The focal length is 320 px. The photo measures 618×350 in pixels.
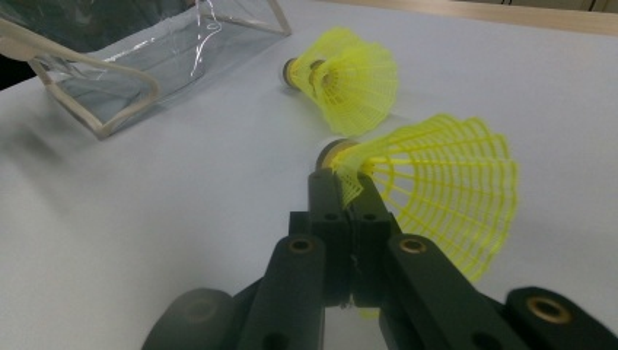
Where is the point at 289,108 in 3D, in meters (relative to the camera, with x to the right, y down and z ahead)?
(-0.016, -0.059, 0.277)

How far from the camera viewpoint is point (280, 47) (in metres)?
0.370

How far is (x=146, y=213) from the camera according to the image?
217mm

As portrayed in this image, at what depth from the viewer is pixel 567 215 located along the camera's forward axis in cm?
16.3

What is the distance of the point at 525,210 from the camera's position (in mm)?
169

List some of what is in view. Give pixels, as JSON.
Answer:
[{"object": "yellow shuttlecock", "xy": [439, 191]}]

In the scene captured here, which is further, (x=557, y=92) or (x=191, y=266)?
(x=557, y=92)

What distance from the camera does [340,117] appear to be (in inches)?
9.60

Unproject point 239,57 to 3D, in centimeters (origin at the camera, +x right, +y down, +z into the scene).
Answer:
(-8.0, -13.8, 36.9)

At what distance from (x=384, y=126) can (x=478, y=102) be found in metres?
0.074

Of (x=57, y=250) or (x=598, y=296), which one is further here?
(x=57, y=250)

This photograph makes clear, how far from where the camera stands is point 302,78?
25.8 centimetres

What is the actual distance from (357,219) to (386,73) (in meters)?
0.178

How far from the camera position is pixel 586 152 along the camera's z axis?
18.8cm

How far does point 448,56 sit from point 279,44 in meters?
0.191

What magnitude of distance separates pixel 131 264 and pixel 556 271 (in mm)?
225

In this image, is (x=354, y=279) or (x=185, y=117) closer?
(x=354, y=279)

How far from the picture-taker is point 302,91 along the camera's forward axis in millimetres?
292
